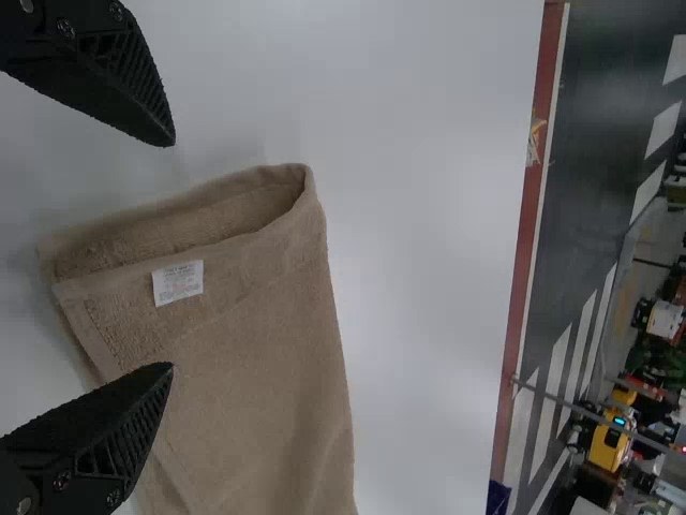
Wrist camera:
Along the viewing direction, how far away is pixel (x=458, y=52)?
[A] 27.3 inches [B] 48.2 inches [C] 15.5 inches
[C]
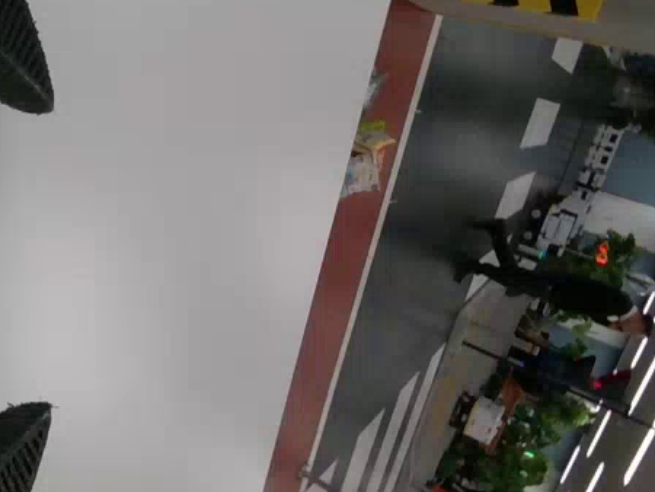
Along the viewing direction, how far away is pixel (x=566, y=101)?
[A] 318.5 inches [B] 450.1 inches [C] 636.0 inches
[A]
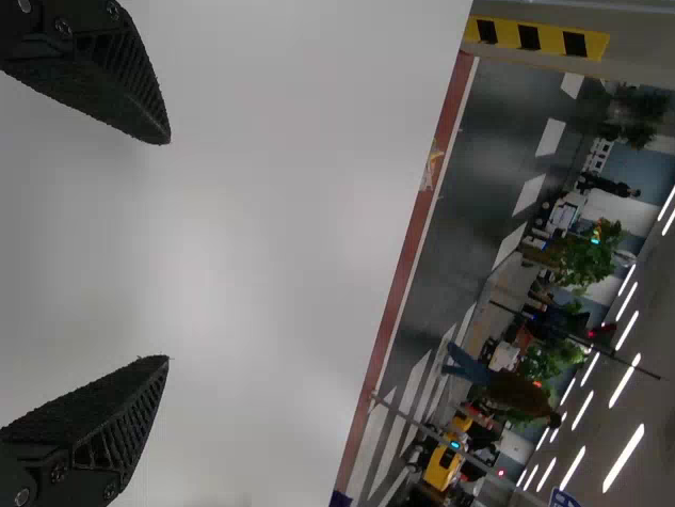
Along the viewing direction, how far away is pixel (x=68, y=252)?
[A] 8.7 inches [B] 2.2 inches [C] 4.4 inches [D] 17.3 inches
[A]
